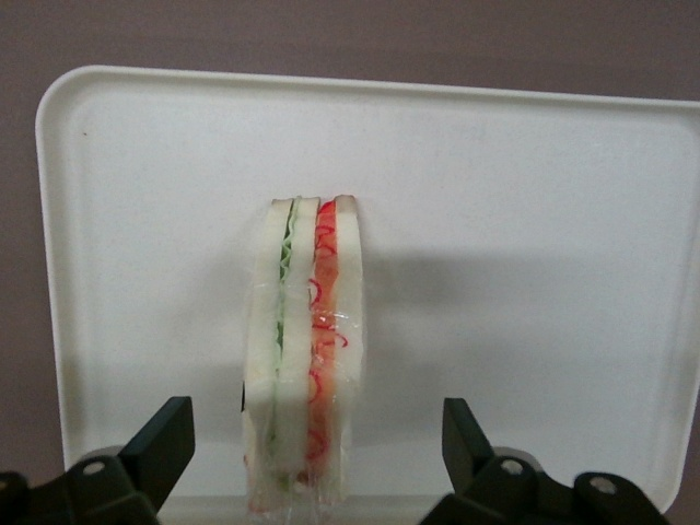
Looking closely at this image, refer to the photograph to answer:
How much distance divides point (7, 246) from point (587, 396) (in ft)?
1.15

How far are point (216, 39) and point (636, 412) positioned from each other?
1.087 feet

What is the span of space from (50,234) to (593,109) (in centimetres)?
30.2

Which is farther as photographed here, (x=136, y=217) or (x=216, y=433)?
(x=216, y=433)

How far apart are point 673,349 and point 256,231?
262mm

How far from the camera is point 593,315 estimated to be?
0.25 meters

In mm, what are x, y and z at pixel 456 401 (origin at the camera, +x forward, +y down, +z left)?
(140, 44, -34)

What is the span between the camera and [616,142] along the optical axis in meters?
0.24

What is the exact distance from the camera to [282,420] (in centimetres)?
15.5

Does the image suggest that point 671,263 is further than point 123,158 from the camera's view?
Yes

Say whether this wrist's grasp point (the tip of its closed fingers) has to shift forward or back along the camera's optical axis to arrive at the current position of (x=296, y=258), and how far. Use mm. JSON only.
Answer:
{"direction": "forward", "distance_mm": 28}

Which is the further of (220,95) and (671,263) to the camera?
(671,263)

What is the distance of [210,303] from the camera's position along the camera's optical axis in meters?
0.24

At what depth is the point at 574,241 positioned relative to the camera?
0.805 feet

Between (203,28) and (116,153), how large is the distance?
8.0cm

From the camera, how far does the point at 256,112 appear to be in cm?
22.4

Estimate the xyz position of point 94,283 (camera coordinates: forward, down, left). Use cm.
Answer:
(23.5, 0.9, 14.4)

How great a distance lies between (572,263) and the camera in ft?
0.81

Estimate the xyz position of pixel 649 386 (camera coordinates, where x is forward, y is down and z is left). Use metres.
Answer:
(0.265, 0.074, -0.186)

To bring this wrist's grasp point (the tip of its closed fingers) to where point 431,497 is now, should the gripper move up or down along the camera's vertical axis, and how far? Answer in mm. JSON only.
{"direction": "down", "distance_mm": 94}

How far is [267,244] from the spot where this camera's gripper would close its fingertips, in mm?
79

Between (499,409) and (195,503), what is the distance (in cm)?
19.7

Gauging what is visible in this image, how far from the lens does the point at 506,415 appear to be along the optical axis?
0.863ft

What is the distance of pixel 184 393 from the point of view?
0.818 feet

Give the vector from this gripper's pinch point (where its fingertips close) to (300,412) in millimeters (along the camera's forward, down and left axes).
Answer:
(-8, 1, 7)
